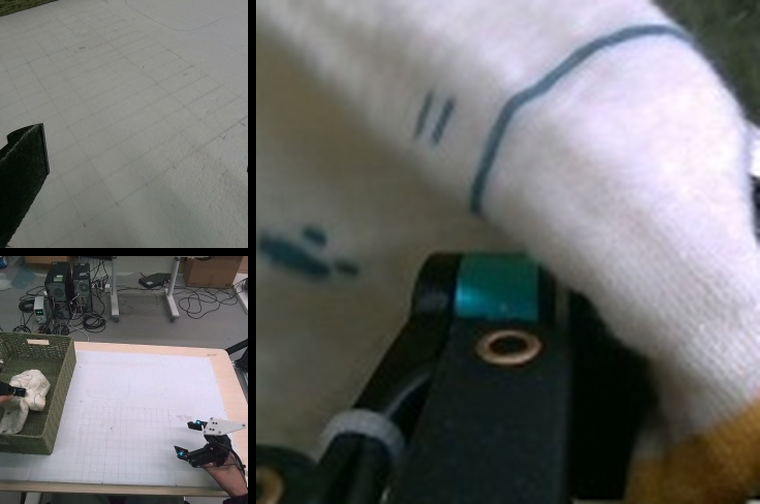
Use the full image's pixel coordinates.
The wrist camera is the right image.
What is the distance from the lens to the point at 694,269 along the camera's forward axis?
0.239 ft

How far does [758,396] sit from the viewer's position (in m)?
0.074

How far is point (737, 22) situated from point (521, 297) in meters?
0.166

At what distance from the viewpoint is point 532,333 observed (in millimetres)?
75

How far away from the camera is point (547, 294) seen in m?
0.085

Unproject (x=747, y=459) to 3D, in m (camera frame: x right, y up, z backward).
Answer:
(0.024, -0.021, -0.077)

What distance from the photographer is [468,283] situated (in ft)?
0.284

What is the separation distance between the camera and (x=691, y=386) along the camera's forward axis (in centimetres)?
7.5

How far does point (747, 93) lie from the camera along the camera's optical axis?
0.214 metres

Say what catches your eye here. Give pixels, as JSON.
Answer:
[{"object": "sock", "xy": [543, 121]}]

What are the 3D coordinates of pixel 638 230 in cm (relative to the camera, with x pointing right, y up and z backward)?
(1.3, 0.2, -7.4)

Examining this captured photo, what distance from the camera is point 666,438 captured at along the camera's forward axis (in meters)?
0.080
